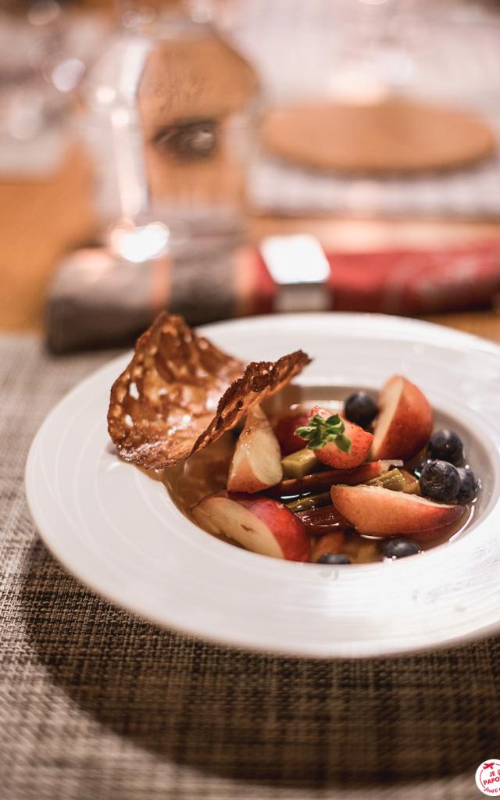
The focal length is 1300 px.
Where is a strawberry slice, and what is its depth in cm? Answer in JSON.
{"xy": [335, 439], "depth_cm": 58.4}
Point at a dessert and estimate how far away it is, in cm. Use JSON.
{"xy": [291, 455], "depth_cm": 61.7}
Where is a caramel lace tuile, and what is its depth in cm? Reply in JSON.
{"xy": [185, 394], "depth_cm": 65.8}
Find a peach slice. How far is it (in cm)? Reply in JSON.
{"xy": [391, 510], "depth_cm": 57.3}
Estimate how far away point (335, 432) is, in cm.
58.7
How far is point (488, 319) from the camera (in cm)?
84.6
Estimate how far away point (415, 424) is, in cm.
62.7
